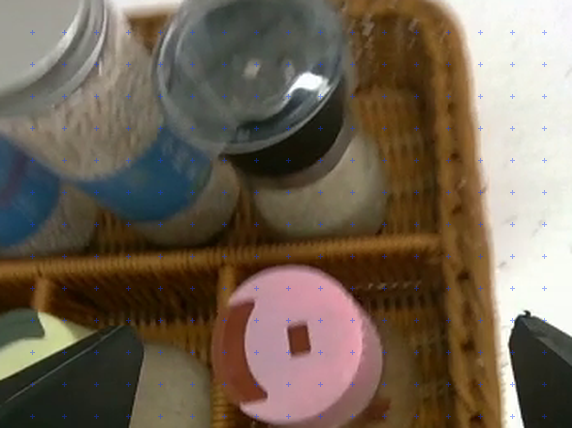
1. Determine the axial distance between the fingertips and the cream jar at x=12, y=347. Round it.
approximately 1 inch
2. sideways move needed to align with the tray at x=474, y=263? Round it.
right 2 inches
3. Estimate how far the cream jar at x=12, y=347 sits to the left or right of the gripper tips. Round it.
left 4 inches
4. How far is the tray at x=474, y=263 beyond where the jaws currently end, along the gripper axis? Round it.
approximately 3 inches
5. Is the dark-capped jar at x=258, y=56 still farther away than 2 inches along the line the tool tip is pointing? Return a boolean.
true
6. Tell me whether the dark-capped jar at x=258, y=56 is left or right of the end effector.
left
